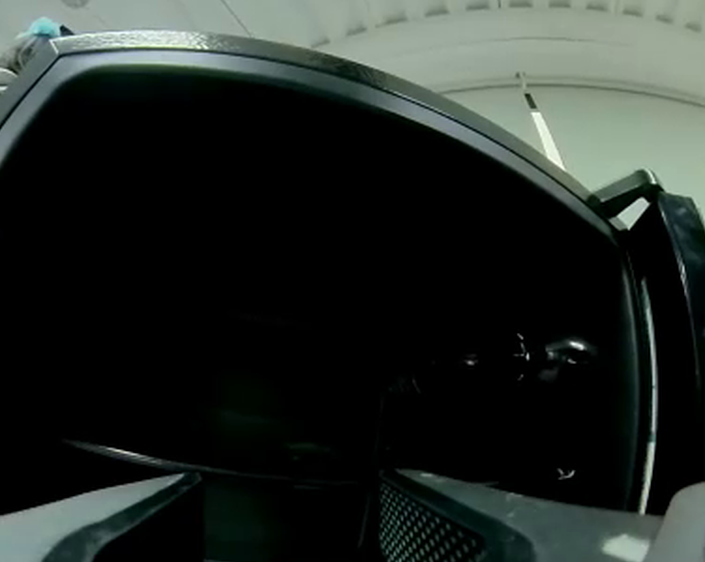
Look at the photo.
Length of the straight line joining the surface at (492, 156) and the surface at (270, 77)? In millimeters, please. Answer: 113 mm.
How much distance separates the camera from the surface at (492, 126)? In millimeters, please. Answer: 157 mm.
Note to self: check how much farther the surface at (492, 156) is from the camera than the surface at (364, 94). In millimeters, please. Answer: 31 mm.
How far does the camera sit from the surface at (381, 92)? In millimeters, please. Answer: 120 mm.
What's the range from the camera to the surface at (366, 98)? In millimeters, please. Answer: 115 mm.
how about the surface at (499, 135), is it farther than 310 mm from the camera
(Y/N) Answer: N.
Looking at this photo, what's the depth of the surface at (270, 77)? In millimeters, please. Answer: 102 mm.
